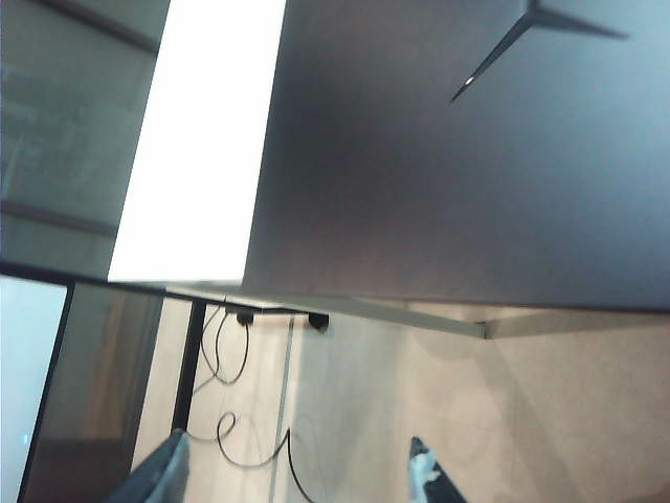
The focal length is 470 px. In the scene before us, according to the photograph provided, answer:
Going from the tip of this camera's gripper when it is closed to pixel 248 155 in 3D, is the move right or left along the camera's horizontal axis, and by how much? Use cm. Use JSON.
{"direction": "left", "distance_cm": 6.2}

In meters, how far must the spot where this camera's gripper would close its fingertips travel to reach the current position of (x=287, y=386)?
1.328

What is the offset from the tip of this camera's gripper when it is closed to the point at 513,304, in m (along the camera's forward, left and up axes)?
(0.048, -0.061, 0.021)

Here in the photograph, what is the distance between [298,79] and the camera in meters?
0.284

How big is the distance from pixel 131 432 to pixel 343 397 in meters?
1.360

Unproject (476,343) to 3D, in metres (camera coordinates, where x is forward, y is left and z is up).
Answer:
(0.930, -0.265, -0.182)

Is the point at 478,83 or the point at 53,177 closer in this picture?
the point at 478,83

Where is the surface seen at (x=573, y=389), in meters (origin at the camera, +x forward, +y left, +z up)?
(0.782, -0.379, -0.228)

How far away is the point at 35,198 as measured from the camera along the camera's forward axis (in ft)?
5.974

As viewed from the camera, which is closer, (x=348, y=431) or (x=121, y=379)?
(x=348, y=431)

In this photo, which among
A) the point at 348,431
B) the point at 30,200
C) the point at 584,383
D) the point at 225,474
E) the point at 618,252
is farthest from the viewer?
the point at 30,200

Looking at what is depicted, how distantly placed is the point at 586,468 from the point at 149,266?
27.51 inches

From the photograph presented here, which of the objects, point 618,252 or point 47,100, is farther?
point 47,100

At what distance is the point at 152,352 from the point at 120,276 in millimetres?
1721

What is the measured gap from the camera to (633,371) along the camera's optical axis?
72.9 centimetres

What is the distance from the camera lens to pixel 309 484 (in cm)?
119.1

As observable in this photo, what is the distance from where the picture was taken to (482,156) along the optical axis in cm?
16.4

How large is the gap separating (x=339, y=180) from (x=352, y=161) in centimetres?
1.2

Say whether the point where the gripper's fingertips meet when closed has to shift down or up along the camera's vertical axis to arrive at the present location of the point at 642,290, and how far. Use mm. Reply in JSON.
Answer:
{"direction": "up", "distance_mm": 27}

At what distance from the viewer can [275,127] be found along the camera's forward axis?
0.972ft

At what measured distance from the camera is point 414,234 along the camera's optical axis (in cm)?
18.2

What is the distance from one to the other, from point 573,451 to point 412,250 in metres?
0.740

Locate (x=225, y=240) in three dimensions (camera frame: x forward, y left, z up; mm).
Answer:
(367, 89, 7)

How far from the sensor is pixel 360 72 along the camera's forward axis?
233mm

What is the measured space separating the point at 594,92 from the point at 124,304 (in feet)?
7.248

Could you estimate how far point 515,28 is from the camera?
16.4 centimetres

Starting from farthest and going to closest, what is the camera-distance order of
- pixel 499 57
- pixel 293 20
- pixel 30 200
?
pixel 30 200, pixel 293 20, pixel 499 57
